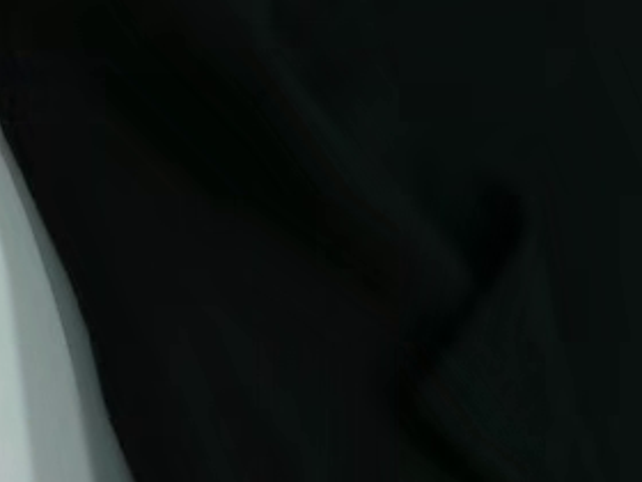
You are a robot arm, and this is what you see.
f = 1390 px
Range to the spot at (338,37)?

Approx. 33.3 centimetres

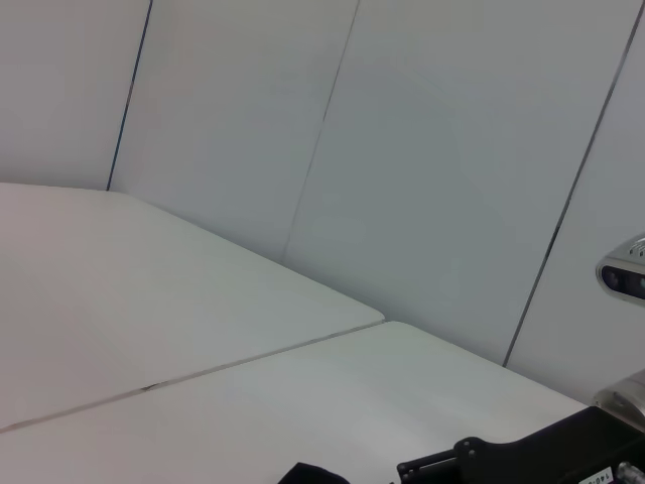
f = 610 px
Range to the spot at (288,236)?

Approx. 100.2 centimetres

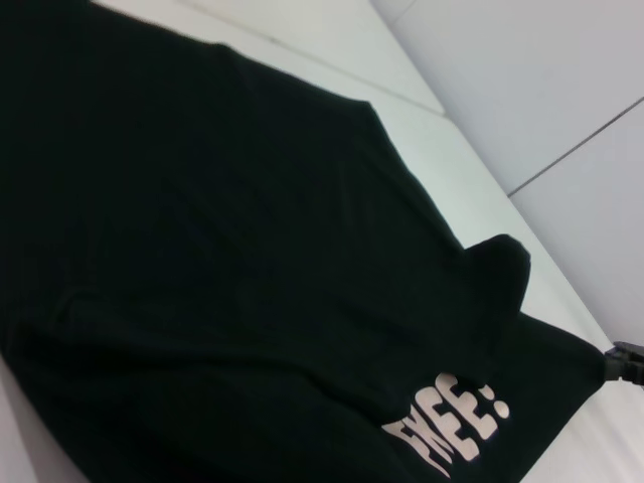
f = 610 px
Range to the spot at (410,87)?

Approx. 96.6 centimetres

